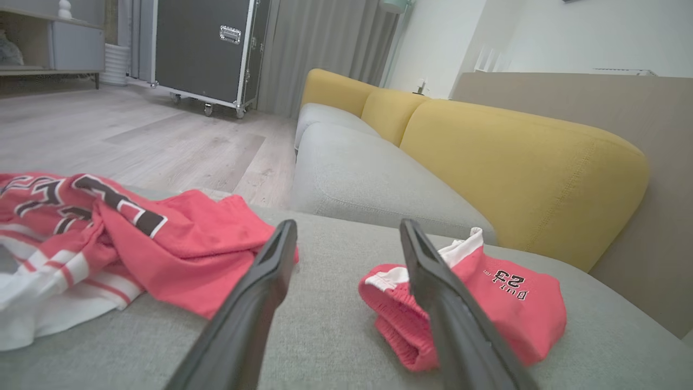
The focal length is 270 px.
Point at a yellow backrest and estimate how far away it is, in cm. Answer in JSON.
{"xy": [549, 175], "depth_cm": 69.6}
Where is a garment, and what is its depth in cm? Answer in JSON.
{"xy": [528, 293], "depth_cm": 33.5}
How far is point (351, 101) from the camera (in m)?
2.685
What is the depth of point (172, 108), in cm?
225.3
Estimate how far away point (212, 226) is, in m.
0.292
